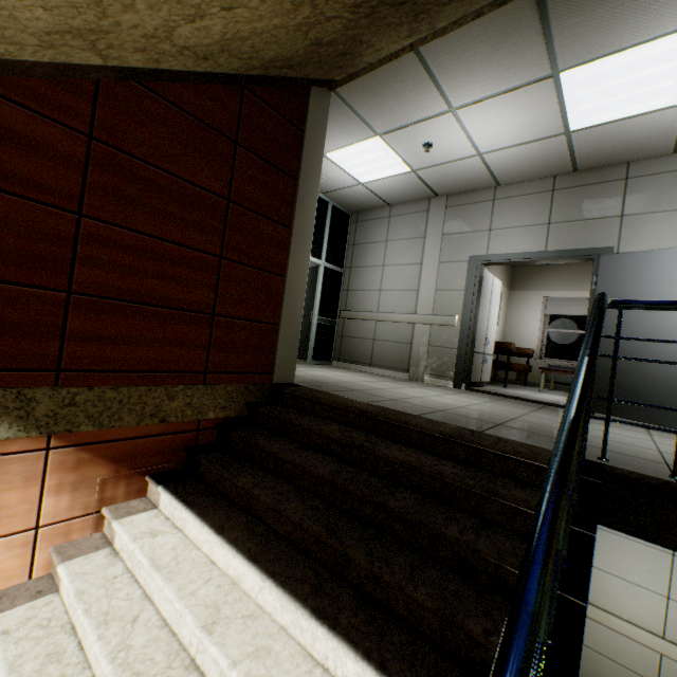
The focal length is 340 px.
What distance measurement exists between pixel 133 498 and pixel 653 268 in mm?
5787

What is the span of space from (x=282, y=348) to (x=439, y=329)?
10.7ft

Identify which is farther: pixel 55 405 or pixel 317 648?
pixel 55 405

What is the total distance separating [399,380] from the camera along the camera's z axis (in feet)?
18.6

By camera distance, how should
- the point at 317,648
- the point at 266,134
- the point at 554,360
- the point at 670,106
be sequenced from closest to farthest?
the point at 317,648 → the point at 266,134 → the point at 670,106 → the point at 554,360

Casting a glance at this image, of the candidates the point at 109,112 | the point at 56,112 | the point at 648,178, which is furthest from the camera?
the point at 648,178

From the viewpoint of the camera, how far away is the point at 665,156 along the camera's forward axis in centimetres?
417

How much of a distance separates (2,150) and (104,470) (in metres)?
2.05

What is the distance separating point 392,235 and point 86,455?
5.81 metres

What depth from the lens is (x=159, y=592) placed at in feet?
6.07

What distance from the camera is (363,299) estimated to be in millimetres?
6887

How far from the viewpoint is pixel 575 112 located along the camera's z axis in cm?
366

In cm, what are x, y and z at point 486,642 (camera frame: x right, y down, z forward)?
(56, 115, 128)

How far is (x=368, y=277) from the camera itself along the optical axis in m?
6.85

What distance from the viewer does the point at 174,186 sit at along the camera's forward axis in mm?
2580

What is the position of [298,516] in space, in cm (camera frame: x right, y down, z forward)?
(-23, 103, 196)

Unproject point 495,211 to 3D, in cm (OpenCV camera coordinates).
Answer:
(251, -203, 540)

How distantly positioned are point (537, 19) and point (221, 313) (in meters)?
3.54

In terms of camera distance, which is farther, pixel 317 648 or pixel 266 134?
pixel 266 134

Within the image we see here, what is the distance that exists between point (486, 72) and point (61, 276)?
4.03 meters

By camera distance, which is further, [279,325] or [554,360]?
[554,360]

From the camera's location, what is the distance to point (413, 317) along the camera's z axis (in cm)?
609

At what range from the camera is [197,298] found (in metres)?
2.80
